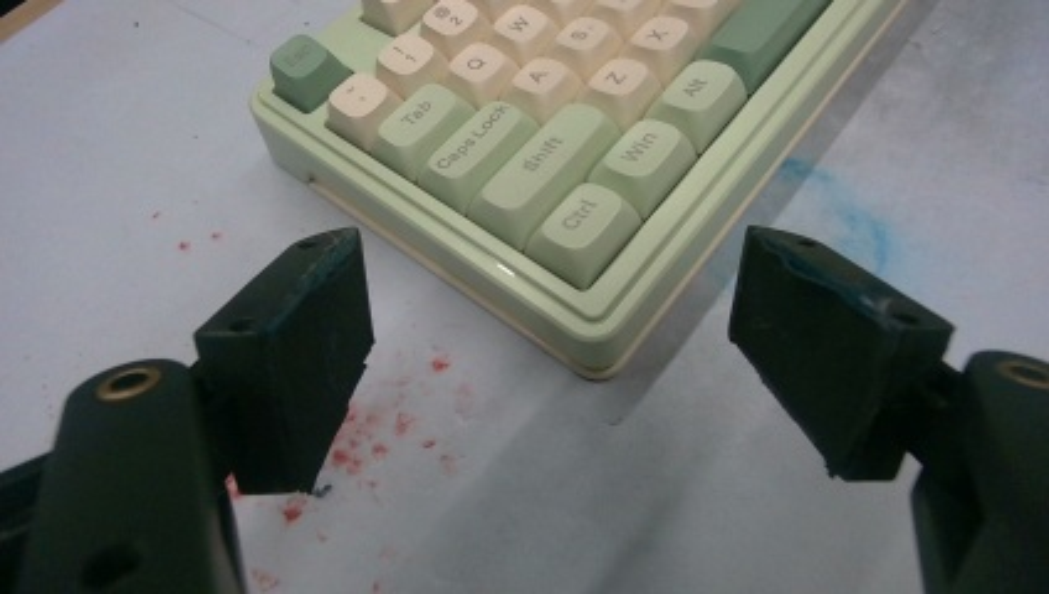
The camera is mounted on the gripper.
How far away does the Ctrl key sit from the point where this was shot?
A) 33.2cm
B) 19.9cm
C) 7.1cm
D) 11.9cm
D
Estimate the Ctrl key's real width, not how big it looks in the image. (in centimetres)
2.2cm
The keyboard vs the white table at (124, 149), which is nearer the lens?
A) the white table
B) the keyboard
B
